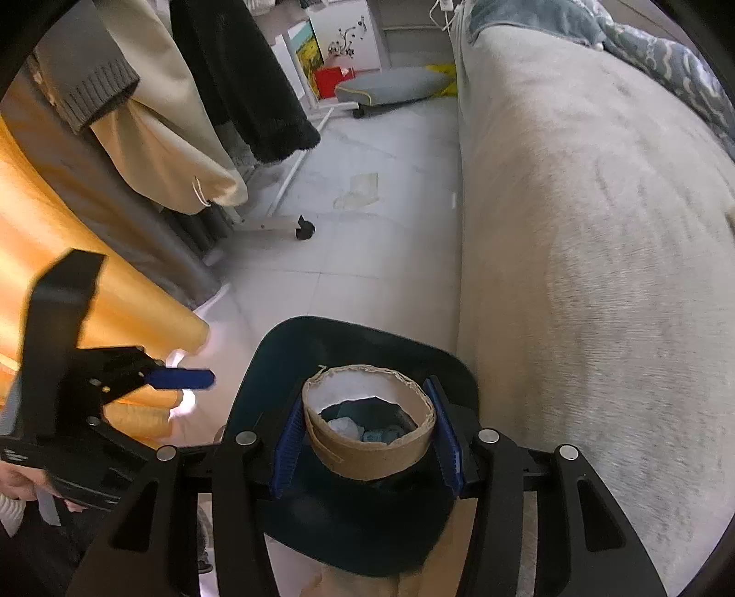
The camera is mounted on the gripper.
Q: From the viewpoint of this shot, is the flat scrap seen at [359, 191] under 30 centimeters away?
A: Nope
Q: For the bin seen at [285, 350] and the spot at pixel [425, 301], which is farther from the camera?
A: spot at pixel [425, 301]
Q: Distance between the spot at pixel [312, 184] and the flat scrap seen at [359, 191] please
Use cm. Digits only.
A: 16.1
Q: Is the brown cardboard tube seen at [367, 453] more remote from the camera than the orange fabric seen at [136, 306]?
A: Nope
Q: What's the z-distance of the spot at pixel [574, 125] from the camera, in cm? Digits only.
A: 13.6
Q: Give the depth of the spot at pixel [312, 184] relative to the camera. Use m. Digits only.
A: 0.790
